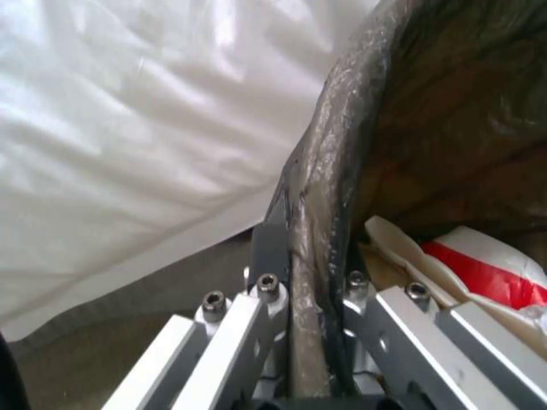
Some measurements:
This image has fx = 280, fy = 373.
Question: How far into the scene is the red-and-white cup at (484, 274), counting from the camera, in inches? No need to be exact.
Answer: 8 inches

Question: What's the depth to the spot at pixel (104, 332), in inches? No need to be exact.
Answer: 24 inches

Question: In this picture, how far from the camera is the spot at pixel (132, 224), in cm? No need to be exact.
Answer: 32 centimeters

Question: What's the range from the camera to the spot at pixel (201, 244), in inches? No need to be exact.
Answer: 14 inches

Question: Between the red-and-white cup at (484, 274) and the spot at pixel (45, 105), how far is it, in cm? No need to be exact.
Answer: 39 centimeters

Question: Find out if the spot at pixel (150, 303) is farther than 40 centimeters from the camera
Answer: yep

